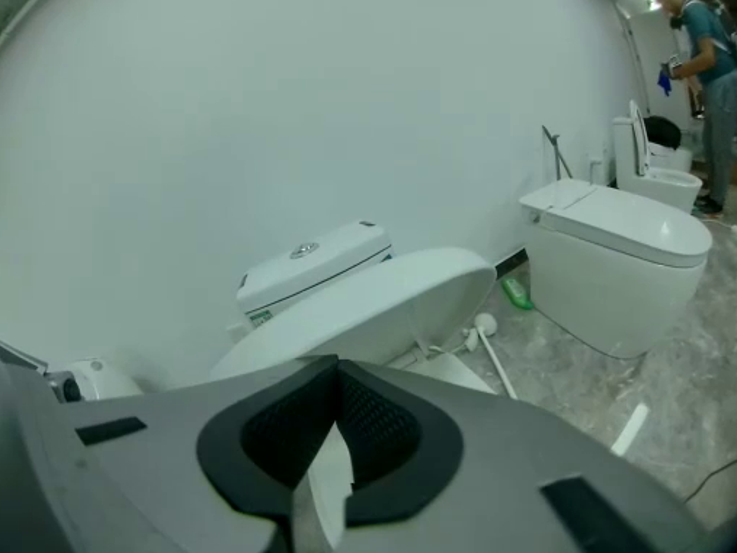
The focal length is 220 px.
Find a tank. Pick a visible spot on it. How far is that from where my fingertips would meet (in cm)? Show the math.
Where the fingertips would meet: pixel (329, 353), depth ≈ 10.7 cm
Tank: pixel (320, 262), depth ≈ 40.6 cm
Forward = object depth − fingertip depth = 40.6 − 10.7 = 29.9 cm
Right of the fingertips ≈ -3.4 cm
Down from the fingertips ≈ -3.0 cm
Total distance = √(forward² + right² + down²) = √(29.9² + (-3.4)² + (-3.0)²) = 30.2 cm
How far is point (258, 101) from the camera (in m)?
0.63
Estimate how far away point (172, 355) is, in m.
0.82
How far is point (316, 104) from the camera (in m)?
0.67
